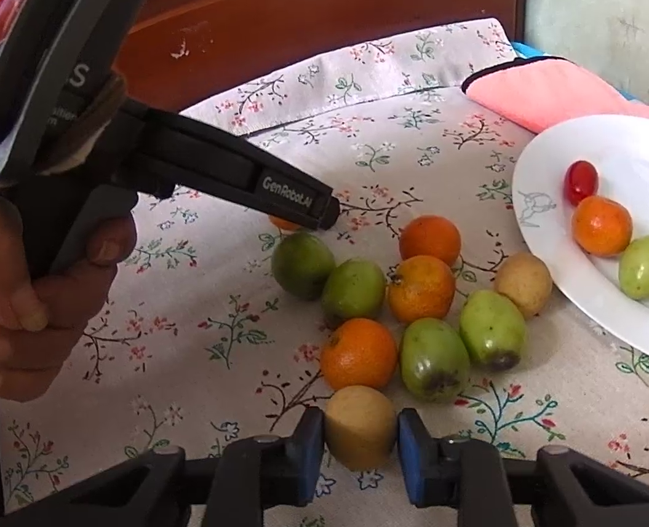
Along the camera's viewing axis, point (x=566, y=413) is 0.16 meters out.
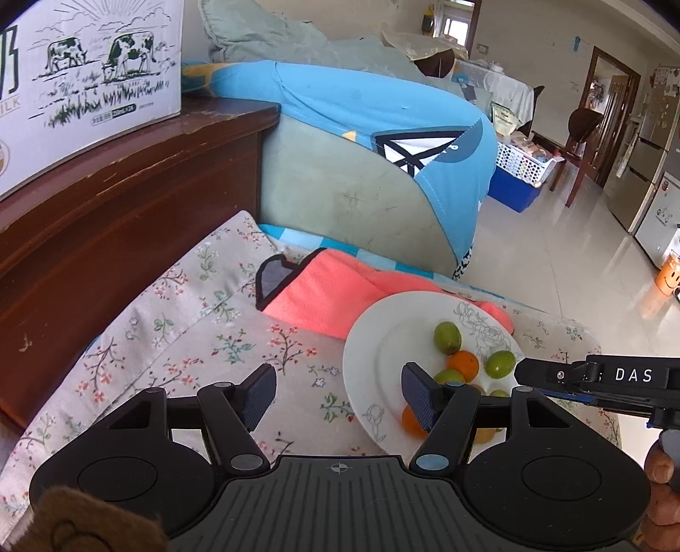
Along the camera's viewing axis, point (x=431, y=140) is 0.33 meters out.
